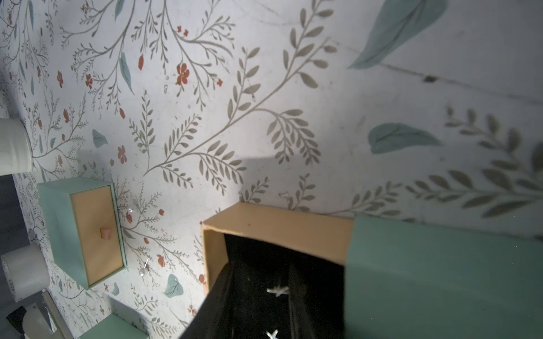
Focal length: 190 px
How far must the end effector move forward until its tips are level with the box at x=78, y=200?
0.079 m

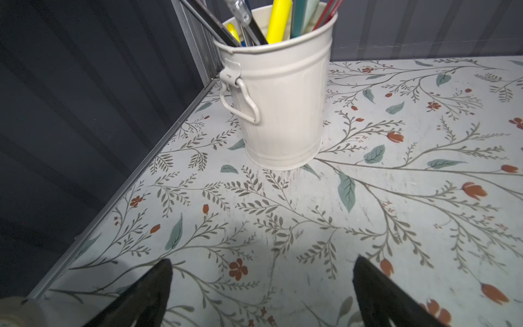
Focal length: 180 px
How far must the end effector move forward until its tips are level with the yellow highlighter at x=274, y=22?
0.128 m

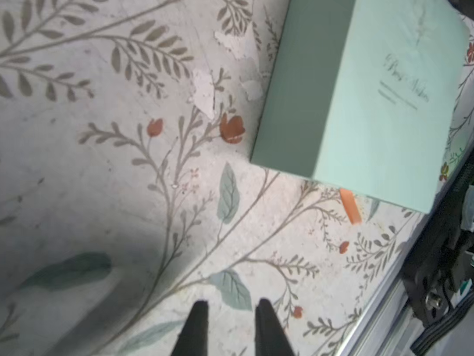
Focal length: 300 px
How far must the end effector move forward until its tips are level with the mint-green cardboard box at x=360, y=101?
0.039 m

